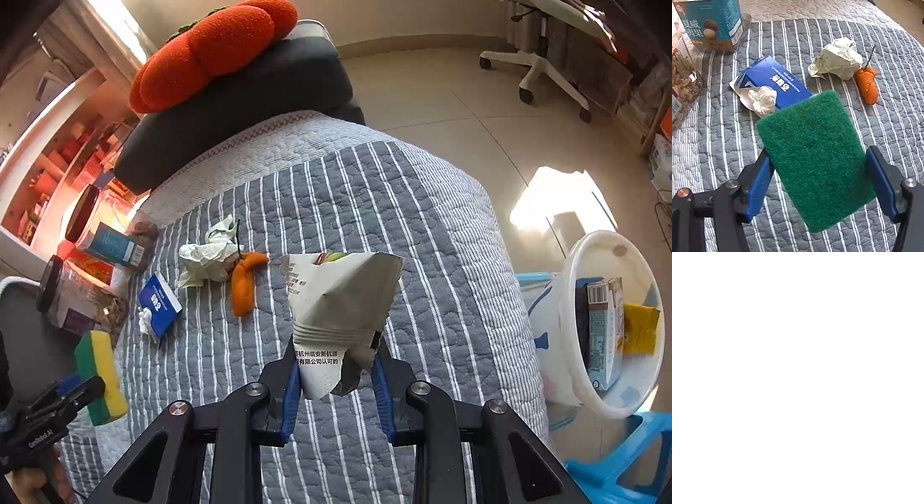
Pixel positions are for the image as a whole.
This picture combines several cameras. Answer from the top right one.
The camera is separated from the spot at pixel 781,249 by 188 millimetres.
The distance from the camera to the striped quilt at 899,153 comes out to 246 millimetres.
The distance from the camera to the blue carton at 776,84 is 229 millimetres.
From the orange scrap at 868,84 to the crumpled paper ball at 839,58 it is 62 millimetres.
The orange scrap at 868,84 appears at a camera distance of 252 millimetres.
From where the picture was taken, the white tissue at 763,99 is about 219 millimetres away.
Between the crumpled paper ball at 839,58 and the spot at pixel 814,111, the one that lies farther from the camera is the crumpled paper ball at 839,58.
